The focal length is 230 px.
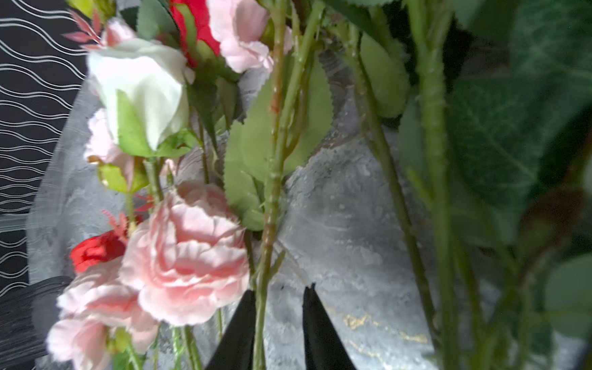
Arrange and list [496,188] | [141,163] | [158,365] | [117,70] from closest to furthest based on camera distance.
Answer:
[496,188]
[117,70]
[141,163]
[158,365]

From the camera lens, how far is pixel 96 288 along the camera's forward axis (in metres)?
0.140

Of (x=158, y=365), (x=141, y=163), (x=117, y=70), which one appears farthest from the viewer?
(x=158, y=365)

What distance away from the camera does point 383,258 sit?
113 mm

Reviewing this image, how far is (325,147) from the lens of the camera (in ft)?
0.413

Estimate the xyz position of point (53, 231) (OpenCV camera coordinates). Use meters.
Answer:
(-0.492, 0.088, 0.431)

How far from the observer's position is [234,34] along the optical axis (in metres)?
0.101

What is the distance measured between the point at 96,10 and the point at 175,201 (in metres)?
0.140

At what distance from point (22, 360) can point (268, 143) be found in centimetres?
49.1

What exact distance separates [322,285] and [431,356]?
5.3 cm

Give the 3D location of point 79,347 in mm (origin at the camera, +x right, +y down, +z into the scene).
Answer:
(-136, 95, 137)

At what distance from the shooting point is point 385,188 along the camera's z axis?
11.1 cm

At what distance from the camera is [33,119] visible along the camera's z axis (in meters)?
0.405

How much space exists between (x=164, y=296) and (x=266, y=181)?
0.236 feet

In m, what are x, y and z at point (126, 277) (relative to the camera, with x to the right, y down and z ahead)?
(-0.087, 0.044, 0.113)

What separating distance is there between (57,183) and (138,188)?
0.472 m

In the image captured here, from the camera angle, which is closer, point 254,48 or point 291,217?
point 254,48

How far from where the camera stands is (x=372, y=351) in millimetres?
117

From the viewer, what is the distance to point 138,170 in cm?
13.0

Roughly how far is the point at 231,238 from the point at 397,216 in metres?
0.080

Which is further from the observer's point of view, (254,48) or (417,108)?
(254,48)

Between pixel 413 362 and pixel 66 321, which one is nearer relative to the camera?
pixel 413 362

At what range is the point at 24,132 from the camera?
1.383 ft
